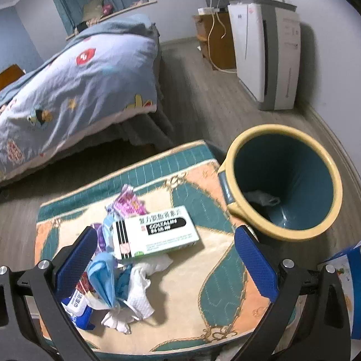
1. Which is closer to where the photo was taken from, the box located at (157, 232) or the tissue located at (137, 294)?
The tissue
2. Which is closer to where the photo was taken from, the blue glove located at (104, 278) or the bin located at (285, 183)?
The blue glove
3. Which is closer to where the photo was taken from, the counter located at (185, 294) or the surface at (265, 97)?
The counter located at (185, 294)
